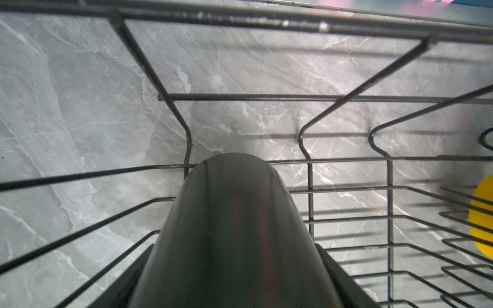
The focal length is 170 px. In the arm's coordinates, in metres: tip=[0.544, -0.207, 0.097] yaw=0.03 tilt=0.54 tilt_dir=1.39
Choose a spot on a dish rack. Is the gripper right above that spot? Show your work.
Dish rack: pixel (119, 11)
Going straight down, the gripper lands at: (225, 216)
Error right in the image ≈ -0.040 m
Error up in the image ≈ 0.088 m
Image right, in the arm's axes = (cos(yaw), sin(yaw)) = (cos(0.03), sin(0.03)) = (1.000, 0.030)
Image up, in the arm's axes = (-sin(yaw), cos(yaw)) = (-0.030, 1.000)
Move = error right × image right + error up × image up = -0.040 × (1.000, 0.030) + 0.088 × (-0.030, 1.000) = (-0.043, 0.087) m
New position = tip + move = (0.544, -0.207) + (-0.043, 0.087) = (0.501, -0.120) m
Length of the move = √((-0.043)² + 0.087²) = 0.097 m
Lined up (within 0.02 m)? 0.097 ≥ 0.02, so no
